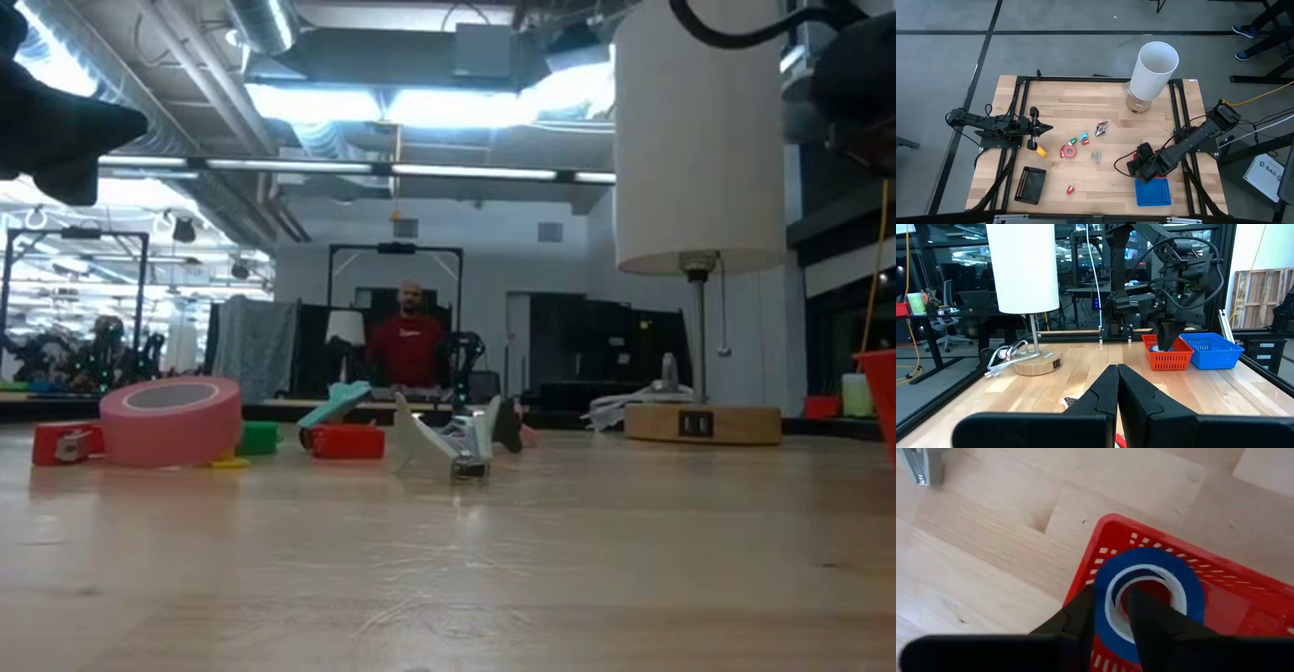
- planar gripper move to the blue tape roll at [1188, 588] (m): right 0.040 / up 0.004
